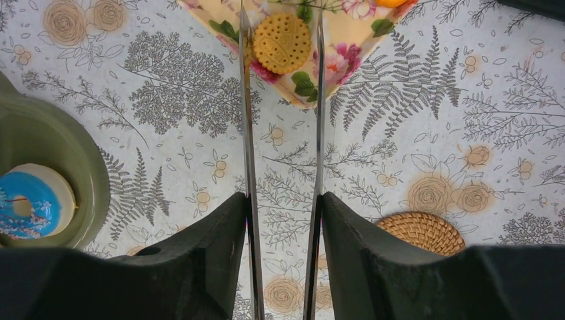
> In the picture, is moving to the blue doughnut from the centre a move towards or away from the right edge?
away from
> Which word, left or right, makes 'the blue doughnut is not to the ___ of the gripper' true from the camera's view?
right
